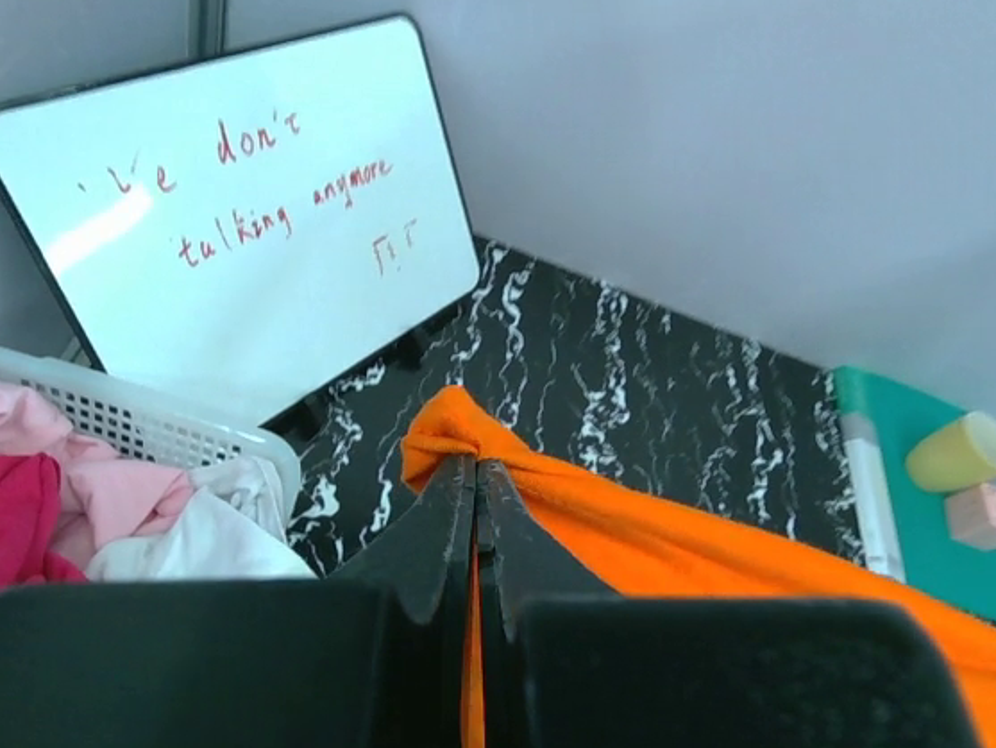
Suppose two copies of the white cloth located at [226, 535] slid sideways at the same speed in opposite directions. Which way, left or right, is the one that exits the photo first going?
left

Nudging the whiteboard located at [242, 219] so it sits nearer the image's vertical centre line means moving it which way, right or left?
right

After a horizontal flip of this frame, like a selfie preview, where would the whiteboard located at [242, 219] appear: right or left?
right

